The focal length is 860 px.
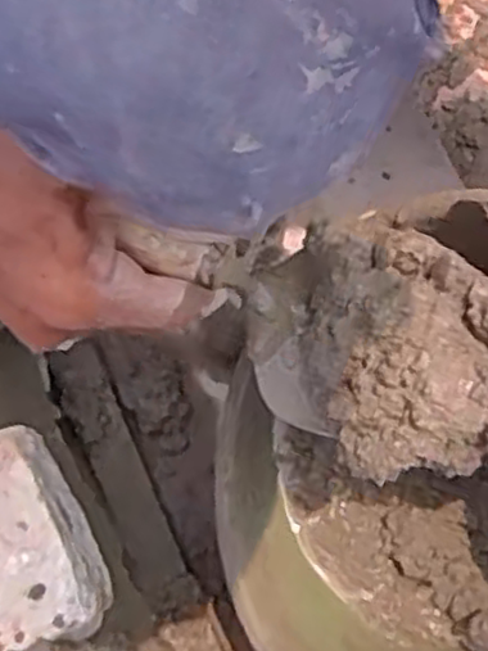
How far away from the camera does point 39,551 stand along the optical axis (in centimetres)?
38.2

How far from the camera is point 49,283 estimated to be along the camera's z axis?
0.307 meters

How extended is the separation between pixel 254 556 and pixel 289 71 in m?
0.311

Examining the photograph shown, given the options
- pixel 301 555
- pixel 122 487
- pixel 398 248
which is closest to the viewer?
pixel 398 248

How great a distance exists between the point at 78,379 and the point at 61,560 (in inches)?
6.46

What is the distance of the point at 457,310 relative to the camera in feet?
1.073

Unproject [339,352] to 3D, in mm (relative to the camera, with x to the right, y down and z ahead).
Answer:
(38, 11, 339)

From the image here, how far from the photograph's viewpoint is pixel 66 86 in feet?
0.581

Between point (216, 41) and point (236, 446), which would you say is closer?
point (216, 41)

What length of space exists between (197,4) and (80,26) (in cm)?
2.3

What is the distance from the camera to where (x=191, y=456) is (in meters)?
0.544

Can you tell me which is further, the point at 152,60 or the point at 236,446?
the point at 236,446

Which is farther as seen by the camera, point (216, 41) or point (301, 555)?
point (301, 555)

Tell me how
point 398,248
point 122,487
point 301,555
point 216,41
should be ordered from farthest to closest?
1. point 122,487
2. point 301,555
3. point 398,248
4. point 216,41

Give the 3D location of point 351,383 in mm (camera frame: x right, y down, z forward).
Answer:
(42, 22, 334)

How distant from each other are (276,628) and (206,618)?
0.105 metres

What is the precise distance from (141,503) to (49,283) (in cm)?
25.0

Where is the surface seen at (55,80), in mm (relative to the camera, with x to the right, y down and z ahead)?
(-37, -49, 177)

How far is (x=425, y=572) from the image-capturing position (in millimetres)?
443

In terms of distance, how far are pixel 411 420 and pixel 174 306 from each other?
101mm

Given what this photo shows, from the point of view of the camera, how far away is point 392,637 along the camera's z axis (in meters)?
0.439

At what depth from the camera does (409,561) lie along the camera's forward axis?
447 millimetres

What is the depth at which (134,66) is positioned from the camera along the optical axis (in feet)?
0.559
